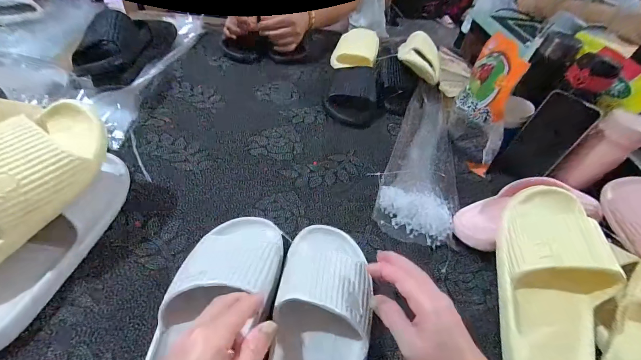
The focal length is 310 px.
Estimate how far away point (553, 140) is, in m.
0.521
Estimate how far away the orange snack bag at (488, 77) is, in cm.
53.4
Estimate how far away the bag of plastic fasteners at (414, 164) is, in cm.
56.7
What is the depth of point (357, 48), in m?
0.736
